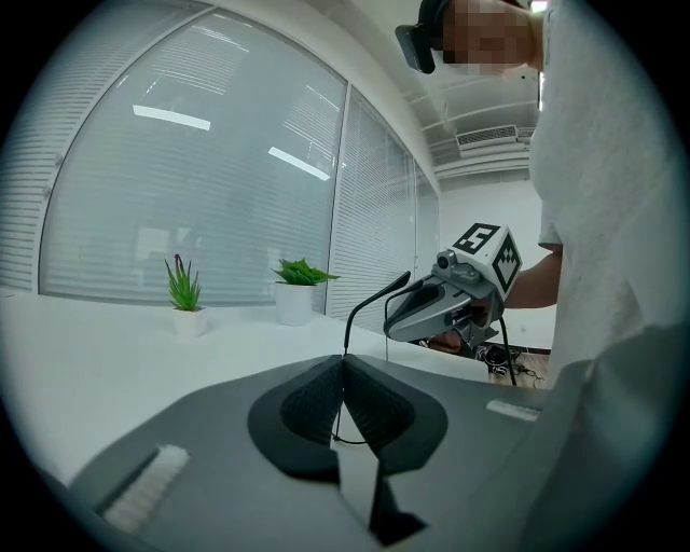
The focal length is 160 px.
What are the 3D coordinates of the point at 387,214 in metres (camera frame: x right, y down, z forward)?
(0.316, -0.452, 1.120)

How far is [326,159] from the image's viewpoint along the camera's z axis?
700 mm

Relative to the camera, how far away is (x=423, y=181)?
175.8 cm

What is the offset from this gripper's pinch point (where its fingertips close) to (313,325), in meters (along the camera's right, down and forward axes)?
(-0.085, 0.069, 0.282)

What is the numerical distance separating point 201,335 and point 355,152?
1.106 meters

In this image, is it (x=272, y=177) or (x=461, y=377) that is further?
(x=272, y=177)

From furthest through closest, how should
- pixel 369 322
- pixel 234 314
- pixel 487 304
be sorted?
pixel 369 322 > pixel 234 314 > pixel 487 304

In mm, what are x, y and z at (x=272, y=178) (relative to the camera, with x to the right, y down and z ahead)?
(-270, -368, 529)

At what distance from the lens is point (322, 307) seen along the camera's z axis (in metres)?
0.733

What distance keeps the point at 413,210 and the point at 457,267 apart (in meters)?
1.554

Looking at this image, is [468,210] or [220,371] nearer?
[220,371]

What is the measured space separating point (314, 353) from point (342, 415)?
13.1 cm

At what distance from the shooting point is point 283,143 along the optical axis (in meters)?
0.537

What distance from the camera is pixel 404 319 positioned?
0.180 m

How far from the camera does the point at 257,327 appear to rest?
321 millimetres

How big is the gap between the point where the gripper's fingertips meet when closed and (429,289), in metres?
0.155

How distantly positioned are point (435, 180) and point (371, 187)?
2014mm

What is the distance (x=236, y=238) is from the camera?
1.534 ft

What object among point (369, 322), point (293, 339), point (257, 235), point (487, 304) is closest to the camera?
point (487, 304)

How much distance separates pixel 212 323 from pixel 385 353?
0.354 meters

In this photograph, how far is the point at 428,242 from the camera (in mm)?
1843

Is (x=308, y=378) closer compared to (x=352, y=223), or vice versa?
(x=308, y=378)

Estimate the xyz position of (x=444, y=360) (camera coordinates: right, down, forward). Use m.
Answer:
(0.172, 0.145, 0.234)

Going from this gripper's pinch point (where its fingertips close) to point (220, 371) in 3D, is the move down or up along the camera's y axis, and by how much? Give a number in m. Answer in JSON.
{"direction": "down", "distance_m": 0.060}

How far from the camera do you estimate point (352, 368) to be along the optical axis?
0.089m

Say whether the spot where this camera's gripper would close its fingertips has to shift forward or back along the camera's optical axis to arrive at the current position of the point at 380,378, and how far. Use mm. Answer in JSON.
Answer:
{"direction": "back", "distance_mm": 40}

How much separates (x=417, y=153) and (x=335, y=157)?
1.625 m
